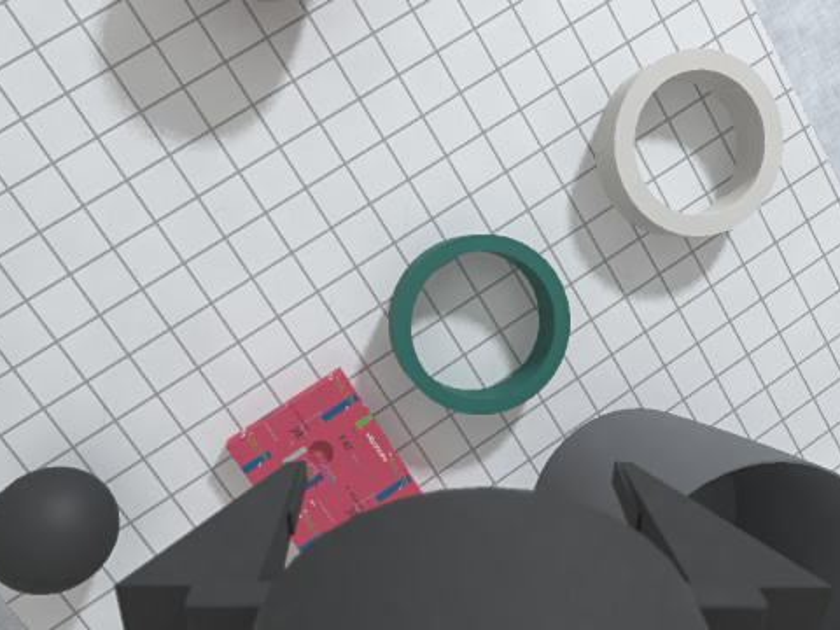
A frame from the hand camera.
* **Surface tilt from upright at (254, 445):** 90°
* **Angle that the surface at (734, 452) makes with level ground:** 89°
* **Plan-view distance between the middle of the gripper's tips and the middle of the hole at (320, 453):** 0.055 m
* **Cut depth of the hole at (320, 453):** 0.004 m
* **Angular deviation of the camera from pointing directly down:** 11°
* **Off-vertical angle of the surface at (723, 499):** 90°
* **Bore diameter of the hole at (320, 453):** 0.013 m
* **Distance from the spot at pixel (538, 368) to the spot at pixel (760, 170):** 0.162 m
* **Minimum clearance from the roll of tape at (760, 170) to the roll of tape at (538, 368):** 0.055 m
